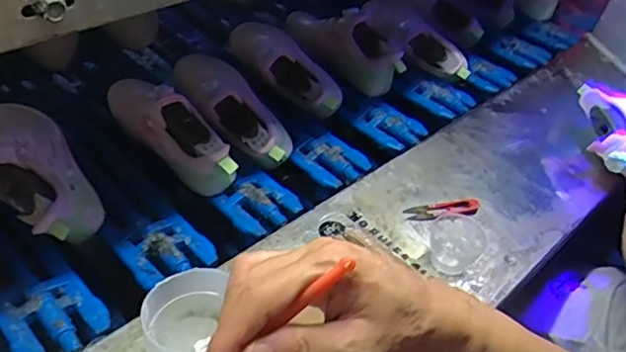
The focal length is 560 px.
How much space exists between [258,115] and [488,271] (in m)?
0.37

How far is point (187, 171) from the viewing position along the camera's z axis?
72.1cm

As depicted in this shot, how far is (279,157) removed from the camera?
2.445 feet

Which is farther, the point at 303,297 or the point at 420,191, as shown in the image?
the point at 420,191

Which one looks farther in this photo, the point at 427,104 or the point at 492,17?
the point at 492,17

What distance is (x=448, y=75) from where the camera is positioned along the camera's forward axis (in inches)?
38.19

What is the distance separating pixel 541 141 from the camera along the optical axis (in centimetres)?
84.8

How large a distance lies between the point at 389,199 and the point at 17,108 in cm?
50.2

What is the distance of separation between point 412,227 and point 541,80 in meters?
0.46

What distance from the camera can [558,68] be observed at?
40.45 inches

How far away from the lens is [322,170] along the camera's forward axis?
0.80 m

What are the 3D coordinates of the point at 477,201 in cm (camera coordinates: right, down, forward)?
(21.2, 3.3, 71.9)

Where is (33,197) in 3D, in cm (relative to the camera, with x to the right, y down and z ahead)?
(-30.8, 2.3, 61.3)

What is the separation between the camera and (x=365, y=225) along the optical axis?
2.244ft

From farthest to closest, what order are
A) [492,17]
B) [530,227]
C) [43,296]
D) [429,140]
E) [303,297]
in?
1. [492,17]
2. [429,140]
3. [530,227]
4. [43,296]
5. [303,297]

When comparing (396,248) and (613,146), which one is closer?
(396,248)

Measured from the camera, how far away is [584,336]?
78.0cm

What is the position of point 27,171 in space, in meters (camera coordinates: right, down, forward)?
(-0.324, -0.005, 0.632)

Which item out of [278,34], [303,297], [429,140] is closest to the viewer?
[303,297]

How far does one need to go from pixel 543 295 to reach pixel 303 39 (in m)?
0.58

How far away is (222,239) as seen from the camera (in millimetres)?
904

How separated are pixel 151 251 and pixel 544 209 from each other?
0.51 metres

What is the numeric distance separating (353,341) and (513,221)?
50.3 centimetres
